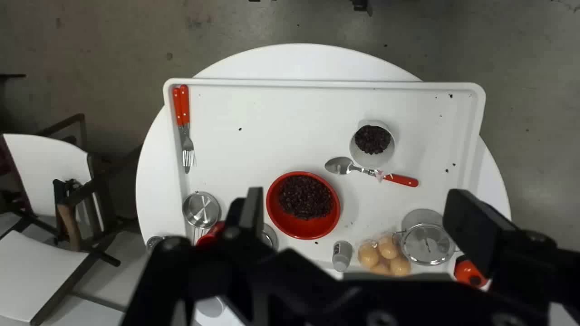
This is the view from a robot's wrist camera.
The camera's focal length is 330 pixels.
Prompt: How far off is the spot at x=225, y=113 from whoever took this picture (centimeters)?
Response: 76

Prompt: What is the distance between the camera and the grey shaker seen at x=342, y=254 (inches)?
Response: 30

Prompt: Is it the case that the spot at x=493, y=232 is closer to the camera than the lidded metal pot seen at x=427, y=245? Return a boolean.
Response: True

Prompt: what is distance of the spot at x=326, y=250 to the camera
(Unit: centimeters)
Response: 82

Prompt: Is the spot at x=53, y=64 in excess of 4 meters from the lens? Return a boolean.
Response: False

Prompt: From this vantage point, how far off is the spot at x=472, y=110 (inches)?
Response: 24

